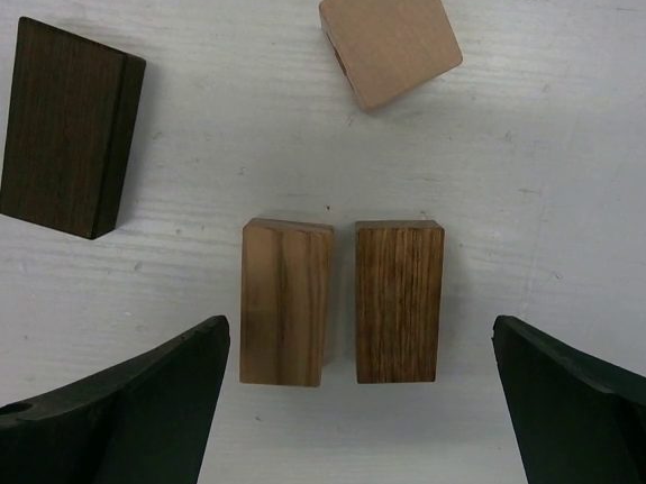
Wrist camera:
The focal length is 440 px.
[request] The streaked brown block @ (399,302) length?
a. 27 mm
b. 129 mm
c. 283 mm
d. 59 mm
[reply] d
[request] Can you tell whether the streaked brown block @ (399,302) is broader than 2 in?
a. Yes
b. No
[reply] b
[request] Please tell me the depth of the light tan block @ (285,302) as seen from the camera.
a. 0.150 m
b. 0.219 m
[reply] a
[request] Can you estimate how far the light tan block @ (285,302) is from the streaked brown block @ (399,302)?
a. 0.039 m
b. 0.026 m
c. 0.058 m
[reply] a
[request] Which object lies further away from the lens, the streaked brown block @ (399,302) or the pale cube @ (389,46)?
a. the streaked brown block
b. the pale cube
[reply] a
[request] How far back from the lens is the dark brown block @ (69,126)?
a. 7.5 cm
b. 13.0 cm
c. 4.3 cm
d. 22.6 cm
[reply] b
